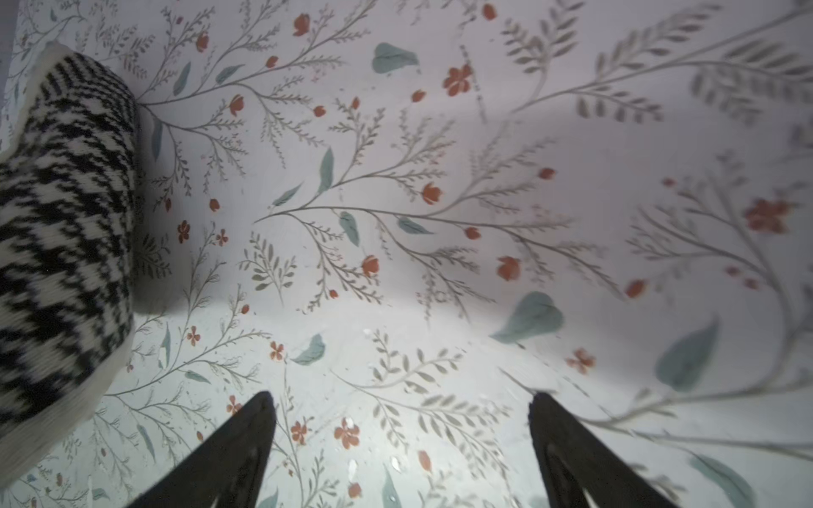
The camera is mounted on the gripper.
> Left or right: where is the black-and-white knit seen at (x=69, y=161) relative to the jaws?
left
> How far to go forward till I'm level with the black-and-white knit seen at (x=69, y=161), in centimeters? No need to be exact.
about 12 centimeters
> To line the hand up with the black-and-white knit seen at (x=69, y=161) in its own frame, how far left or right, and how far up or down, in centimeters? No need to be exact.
left: 21 centimeters and up: 5 centimeters
